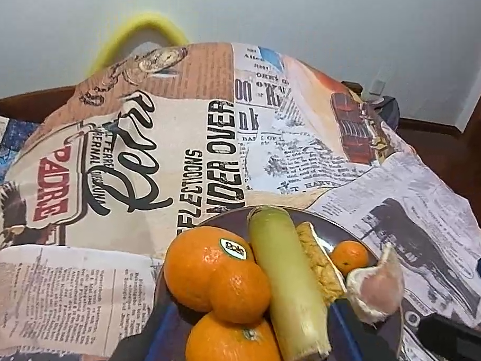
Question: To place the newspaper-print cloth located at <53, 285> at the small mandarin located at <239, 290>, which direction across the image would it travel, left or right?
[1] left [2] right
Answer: 2

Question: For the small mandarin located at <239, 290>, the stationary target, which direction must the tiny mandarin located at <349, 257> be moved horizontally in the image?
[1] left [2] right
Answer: 1

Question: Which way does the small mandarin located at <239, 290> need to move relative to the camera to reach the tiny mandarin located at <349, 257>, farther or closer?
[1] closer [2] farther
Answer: 2

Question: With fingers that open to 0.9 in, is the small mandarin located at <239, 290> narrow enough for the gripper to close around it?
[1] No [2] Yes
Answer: 1

